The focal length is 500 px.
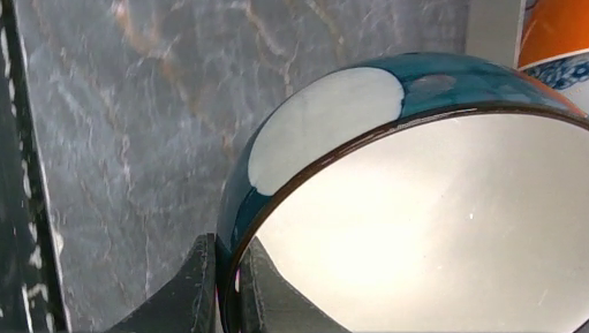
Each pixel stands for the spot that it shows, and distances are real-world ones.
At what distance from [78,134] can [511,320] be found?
0.607ft

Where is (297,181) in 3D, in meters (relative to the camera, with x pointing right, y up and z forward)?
(0.000, -0.003, 0.109)

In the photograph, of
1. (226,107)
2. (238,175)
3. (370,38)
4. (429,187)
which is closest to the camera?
(238,175)

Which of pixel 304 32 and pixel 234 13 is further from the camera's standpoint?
pixel 304 32

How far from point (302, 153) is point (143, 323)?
5.1 centimetres

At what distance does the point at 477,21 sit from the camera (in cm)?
27.9

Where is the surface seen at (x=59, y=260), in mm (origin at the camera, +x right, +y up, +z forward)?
(-108, -43, 216)

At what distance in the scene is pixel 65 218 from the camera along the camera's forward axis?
8.49 inches

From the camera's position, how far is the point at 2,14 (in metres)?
0.192

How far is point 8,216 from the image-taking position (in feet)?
0.661

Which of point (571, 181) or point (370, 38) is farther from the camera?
point (370, 38)

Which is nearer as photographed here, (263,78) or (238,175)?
(238,175)

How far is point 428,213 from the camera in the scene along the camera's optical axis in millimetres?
172

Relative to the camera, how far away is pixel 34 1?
198 mm

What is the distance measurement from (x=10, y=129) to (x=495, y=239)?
19.1 cm

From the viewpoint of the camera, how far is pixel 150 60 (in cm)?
23.0

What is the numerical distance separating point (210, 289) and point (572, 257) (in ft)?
0.375

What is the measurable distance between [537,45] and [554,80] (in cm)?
2.1

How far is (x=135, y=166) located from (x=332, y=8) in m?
0.141

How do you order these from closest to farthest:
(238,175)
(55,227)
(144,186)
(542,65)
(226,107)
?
1. (238,175)
2. (55,227)
3. (144,186)
4. (226,107)
5. (542,65)

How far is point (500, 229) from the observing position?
0.548 ft

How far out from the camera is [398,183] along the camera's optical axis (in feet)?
0.545

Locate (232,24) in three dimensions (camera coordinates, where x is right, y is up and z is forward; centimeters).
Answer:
(-3.2, 7.1, 25.2)
